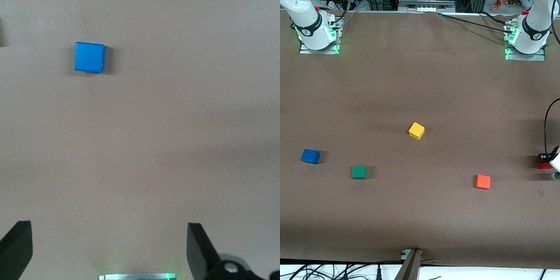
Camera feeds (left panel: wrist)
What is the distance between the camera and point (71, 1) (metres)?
0.468 metres.
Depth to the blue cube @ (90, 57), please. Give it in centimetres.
45.5 centimetres.
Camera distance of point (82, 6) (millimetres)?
471 millimetres.
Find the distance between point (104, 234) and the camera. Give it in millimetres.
619 millimetres.
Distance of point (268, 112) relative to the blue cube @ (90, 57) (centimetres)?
36.6 centimetres.
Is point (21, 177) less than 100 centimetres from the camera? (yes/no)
Yes.
